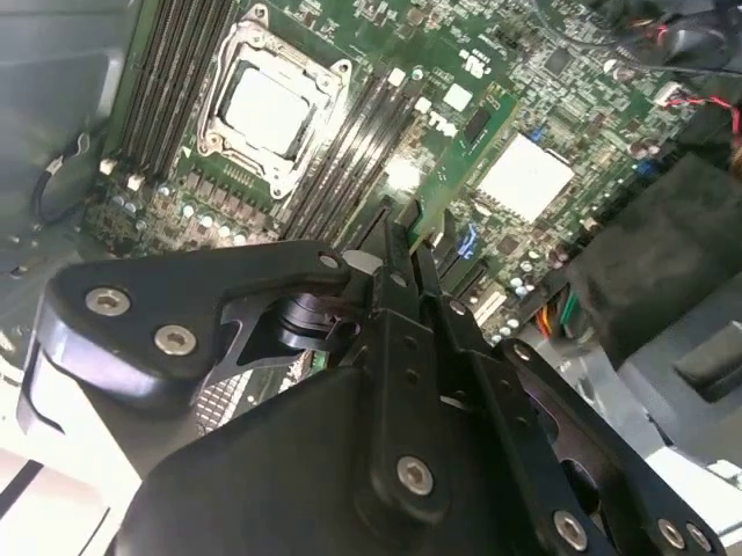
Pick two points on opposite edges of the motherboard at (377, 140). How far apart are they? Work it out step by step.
Physical span ≈ 32.5 cm
Opposite edges: (122, 83), (618, 195)
Span in the image = √((618 - 122)² + (195 - 83)²) = 508 px
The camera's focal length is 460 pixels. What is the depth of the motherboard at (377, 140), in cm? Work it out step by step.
Depth = focal length · physical span / span in the image = 460 · 32.5 / 508 = 29.4 cm
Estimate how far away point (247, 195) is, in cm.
32.2
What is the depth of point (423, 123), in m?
0.284
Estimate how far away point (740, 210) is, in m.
0.204
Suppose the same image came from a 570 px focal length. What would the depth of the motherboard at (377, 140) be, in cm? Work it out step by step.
Depth = focal length · physical span / span in the image = 570 · 32.5 / 508 = 36.5 cm
